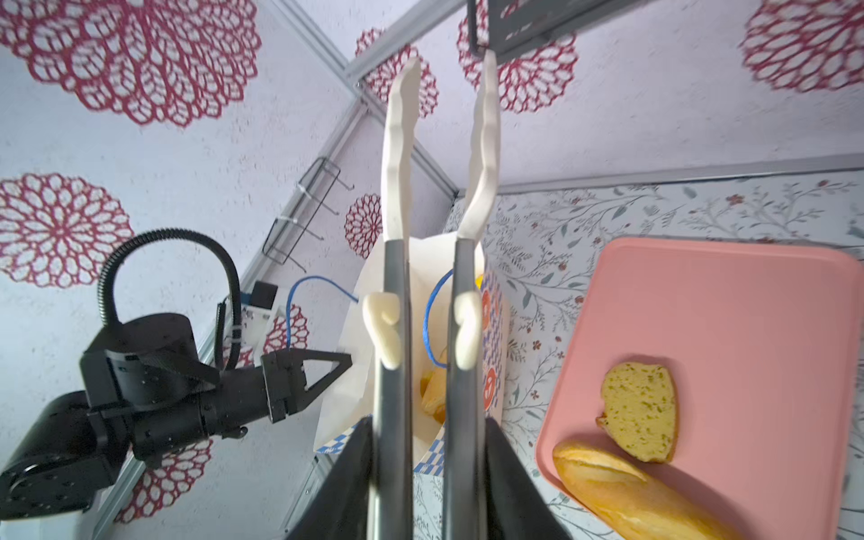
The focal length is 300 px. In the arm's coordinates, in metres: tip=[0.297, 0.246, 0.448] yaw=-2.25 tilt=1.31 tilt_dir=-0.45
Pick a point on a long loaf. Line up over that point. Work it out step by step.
Long loaf: pixel (631, 495)
Spot straight below the gripper: (671, 522)
Error right in the image ≈ -0.027 m
Error up in the image ≈ 0.024 m
Image right, in the arm's axes = (cos(yaw), sin(yaw)) = (cos(-2.25), sin(-2.25)) = (-0.628, -0.778)
Image up, in the arm's axes = (-sin(yaw), cos(yaw)) = (0.778, -0.628)
Move = error right × image right + error up × image up = -0.027 × (-0.628, -0.778) + 0.024 × (0.778, -0.628) = (0.036, 0.006) m
Target = tip + move = (0.297, 0.246) + (0.036, 0.006) = (0.333, 0.252) m
Length of the move = √(0.036² + 0.006²) = 0.036 m
Lined up before the move (within 0.02 m)? 0.036 ≥ 0.02, so no
